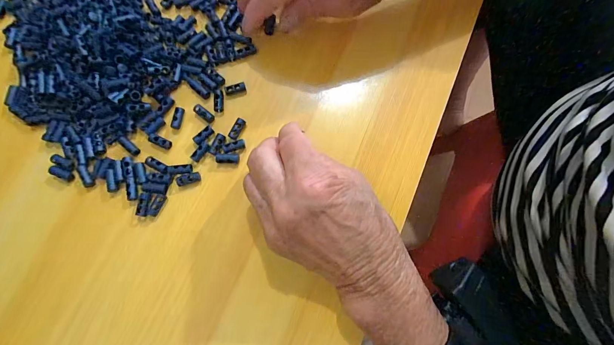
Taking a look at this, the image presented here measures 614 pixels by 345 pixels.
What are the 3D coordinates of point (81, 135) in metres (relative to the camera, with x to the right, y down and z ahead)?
(-0.189, -0.031, 0.251)

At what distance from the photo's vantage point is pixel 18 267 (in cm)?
23.0

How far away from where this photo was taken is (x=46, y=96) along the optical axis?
10.03 inches

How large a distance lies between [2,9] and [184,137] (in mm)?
223

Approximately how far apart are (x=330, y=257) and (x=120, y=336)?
0.542ft

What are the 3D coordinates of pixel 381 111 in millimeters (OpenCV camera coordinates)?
(65, -53, 261)

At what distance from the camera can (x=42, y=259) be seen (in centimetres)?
23.0

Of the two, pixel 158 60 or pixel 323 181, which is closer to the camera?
pixel 323 181

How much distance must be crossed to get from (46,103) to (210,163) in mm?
151

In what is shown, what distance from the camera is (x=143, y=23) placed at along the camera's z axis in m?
0.275

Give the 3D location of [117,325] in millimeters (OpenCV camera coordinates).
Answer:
(-137, 111, 217)

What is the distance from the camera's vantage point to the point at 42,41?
26.9cm

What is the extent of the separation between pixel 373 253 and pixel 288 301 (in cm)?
8.5

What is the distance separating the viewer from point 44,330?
8.43 inches

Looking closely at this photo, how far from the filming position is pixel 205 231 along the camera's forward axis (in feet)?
0.777

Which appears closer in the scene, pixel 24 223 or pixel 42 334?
pixel 42 334

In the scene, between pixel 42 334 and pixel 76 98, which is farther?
pixel 76 98

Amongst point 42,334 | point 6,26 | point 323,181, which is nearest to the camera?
point 323,181

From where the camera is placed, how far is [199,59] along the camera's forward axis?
26.6 centimetres

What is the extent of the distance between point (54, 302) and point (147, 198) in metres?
0.097

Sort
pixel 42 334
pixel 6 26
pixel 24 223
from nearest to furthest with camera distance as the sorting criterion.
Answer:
pixel 42 334, pixel 24 223, pixel 6 26

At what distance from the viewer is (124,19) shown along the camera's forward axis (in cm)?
26.7

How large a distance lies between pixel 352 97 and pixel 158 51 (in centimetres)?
17.7
